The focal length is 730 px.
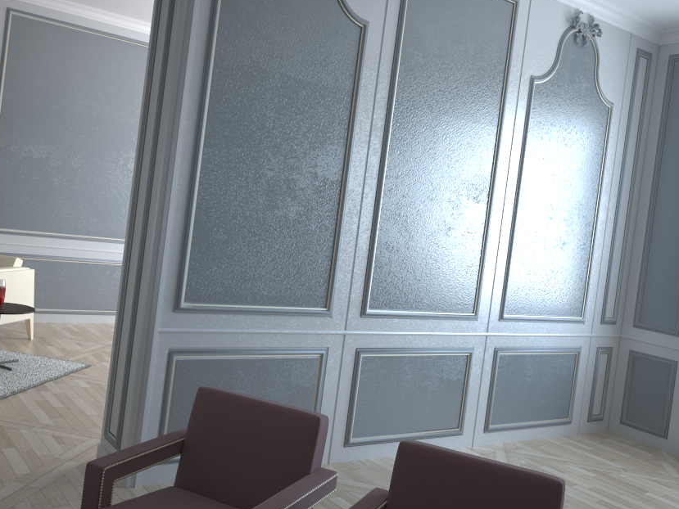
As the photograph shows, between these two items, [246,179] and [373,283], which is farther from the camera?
[373,283]

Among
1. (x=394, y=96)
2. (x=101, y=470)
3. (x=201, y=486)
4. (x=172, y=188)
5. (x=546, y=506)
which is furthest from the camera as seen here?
(x=394, y=96)

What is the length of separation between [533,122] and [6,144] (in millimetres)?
4245

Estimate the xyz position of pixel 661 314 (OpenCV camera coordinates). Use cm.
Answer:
(211, 39, 478)

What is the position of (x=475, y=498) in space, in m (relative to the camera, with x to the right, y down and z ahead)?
(0.36, 0.64, 1.93)

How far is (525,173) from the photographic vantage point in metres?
4.26

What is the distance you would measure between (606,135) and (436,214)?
1.53 meters

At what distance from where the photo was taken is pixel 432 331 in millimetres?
3966

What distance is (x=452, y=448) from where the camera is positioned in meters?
4.16

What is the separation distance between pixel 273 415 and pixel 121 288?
1.26 meters

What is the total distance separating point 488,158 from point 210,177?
5.60ft

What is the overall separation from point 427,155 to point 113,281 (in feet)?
12.6

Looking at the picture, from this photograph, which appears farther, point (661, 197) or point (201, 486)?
point (661, 197)

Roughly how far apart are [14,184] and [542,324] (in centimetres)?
436

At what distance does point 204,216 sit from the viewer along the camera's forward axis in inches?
122

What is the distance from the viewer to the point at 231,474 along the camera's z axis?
7.33 feet

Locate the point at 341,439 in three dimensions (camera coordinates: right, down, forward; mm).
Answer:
(8, 930, 3677)

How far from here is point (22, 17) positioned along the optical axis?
5.90 metres

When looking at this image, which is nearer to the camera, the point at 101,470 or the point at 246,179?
the point at 101,470

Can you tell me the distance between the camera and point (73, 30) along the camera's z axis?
20.2 feet

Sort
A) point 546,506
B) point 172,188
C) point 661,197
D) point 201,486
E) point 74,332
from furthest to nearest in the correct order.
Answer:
point 74,332 > point 661,197 > point 172,188 > point 201,486 > point 546,506

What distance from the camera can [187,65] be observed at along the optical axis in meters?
2.96

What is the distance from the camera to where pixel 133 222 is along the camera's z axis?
10.4 ft
